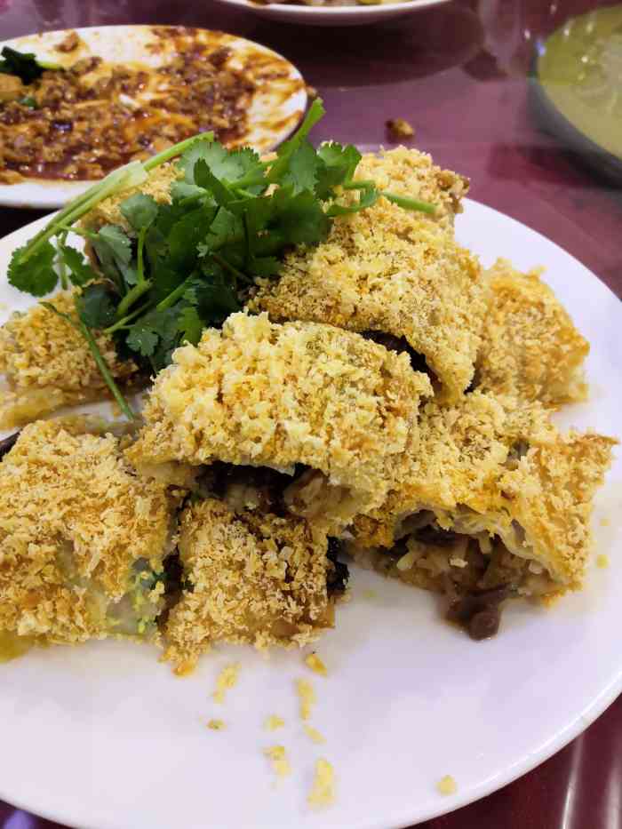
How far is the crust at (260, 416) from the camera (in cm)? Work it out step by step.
Endpoints: (156, 376), (408, 444)
Real span ≈ 6.5 cm
Span in pixels = √((408 − 156)² + (444 − 376)²) = 261 px
Focal length ≈ 650 px
Distance = focal length × real span ÷ span in pixels = 650 × 6.5 ÷ 261 = 16.2 cm
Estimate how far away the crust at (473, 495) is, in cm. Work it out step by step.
Endpoints: (357, 519), (584, 573)
Real span ≈ 6.8 cm
Span in pixels = √((584 − 357)² + (573 − 519)²) = 233 px
Distance = focal length × real span ÷ span in pixels = 650 × 6.8 ÷ 233 = 19.0 cm
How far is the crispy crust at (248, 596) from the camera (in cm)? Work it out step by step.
Endpoints: (189, 502), (189, 672)
Real span ≈ 4.6 cm
Span in pixels = 672 − 502 = 170 px
Distance = focal length × real span ÷ span in pixels = 650 × 4.6 ÷ 170 = 17.6 cm
